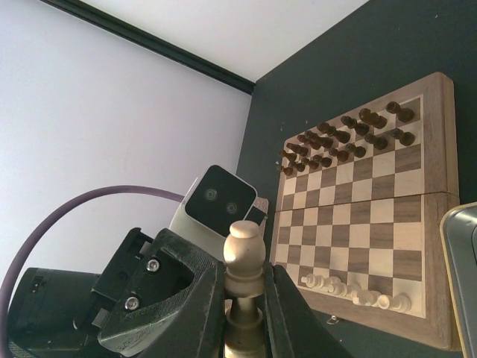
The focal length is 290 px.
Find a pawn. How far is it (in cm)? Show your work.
Position in the image: (406, 138)
Edge pixels: (391, 131), (413, 142)
Size in pixels = √((413 - 391)² + (142 - 131)²) = 25 px
Real size ≈ 2.9 cm
Distance = focal length × real size / size in pixels = 290 × 2.9 / 25 = 33.6 cm
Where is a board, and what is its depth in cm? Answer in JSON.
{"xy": [356, 220], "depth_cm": 36.9}
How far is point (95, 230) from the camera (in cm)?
70.1
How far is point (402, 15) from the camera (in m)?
0.427
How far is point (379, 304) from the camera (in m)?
0.281
